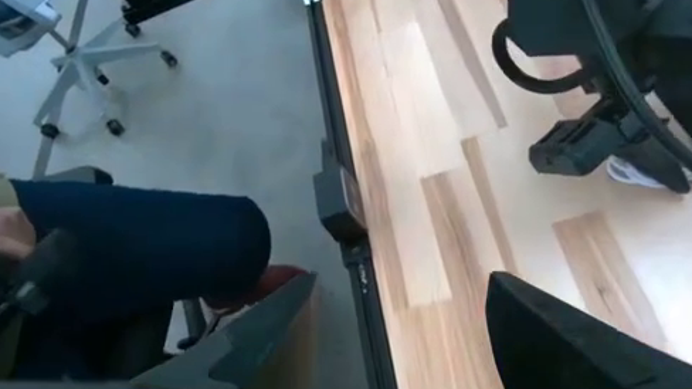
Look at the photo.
The camera depth at the spot at (186, 63) is 2.43 meters.
The camera depth at the spot at (687, 259) is 0.30 meters.
The camera depth at the spot at (349, 110) is 0.47 meters.
The camera depth at the spot at (210, 14) is 2.56 meters.
The camera depth at the spot at (104, 27) is 2.76 meters.
The camera depth at the spot at (220, 4) is 2.56 meters.
